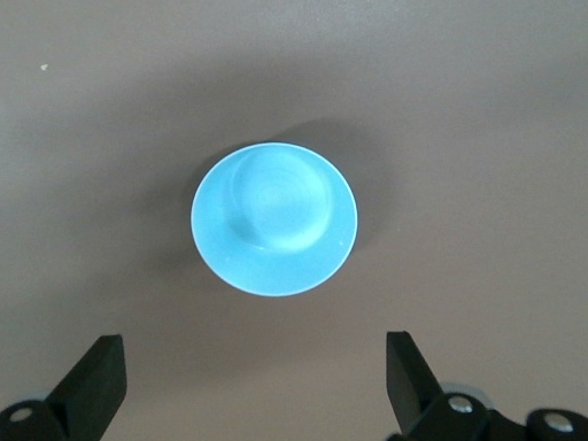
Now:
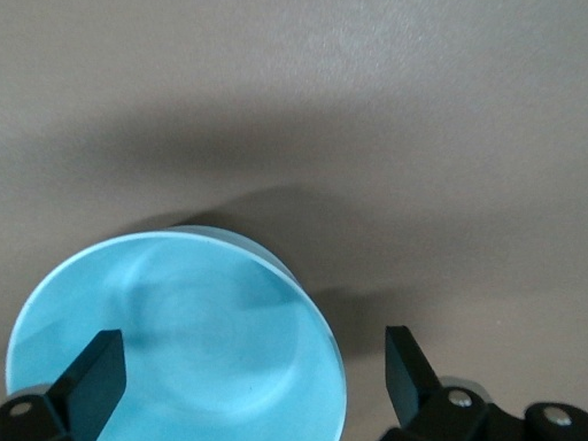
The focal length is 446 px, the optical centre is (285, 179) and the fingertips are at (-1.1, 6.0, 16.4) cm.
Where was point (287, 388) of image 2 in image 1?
[326, 229]
